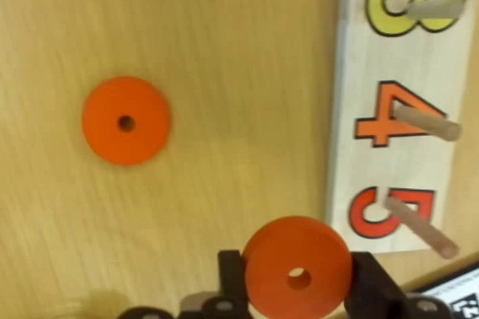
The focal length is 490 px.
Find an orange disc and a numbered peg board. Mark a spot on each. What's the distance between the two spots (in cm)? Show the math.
Orange disc: pixel (126, 109), depth ≈ 20.4 cm
Numbered peg board: pixel (401, 66), depth ≈ 20.5 cm
Offset across the image ≈ 11.6 cm
Depth offset = 20.5 - 20.4 = 0.1 cm
Straight-line distance = √(offset across the image² + depth offset²) = √(11.6² + 0.1²) = 11.6 cm
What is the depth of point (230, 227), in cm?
23.7
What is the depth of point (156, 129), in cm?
20.8
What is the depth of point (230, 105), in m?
0.22
